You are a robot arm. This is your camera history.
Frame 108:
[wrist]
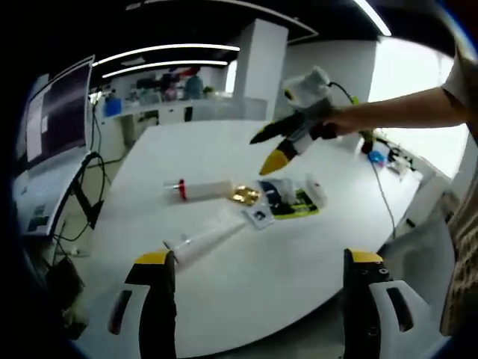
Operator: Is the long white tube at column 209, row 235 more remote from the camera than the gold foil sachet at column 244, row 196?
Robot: No
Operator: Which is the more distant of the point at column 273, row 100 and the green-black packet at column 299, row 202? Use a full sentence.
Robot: Of the point at column 273, row 100 and the green-black packet at column 299, row 202, the more remote from the camera is the point at column 273, row 100.
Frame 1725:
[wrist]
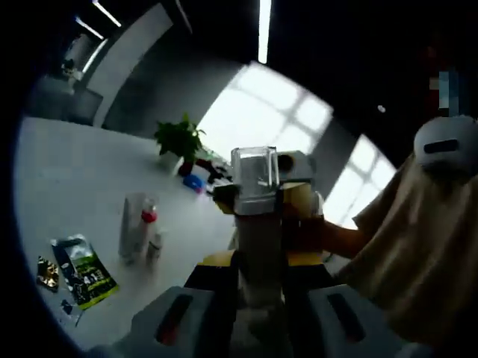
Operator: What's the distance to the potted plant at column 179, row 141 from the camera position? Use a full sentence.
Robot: As far as I can tell, the potted plant at column 179, row 141 is 34.3 inches from the camera.
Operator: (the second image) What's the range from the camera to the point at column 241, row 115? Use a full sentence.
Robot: As far as I can tell, the point at column 241, row 115 is 87.2 inches from the camera.
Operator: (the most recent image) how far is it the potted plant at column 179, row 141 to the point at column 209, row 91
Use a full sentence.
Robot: The potted plant at column 179, row 141 and the point at column 209, row 91 sit about 68.7 inches from each other.
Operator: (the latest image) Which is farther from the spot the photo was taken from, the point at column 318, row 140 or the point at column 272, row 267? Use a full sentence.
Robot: Comparing the point at column 272, row 267 and the point at column 318, row 140, the more distant object is the point at column 318, row 140.
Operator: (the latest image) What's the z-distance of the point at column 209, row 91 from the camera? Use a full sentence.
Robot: Along the camera's viewing axis, the point at column 209, row 91 is 83.6 inches out.
